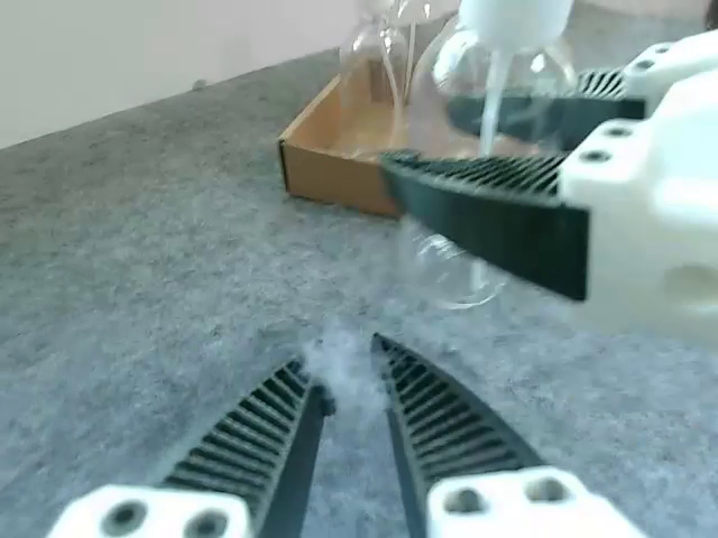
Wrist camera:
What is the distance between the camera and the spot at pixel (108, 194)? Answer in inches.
It's 13.9 inches away.
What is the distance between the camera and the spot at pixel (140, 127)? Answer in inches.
It's 16.5 inches away.
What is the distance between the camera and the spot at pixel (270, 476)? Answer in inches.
It's 3.5 inches away.
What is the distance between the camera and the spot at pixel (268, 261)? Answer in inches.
It's 11.8 inches away.
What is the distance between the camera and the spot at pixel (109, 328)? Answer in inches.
It's 10.4 inches away.
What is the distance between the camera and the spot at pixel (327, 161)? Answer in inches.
It's 11.9 inches away.
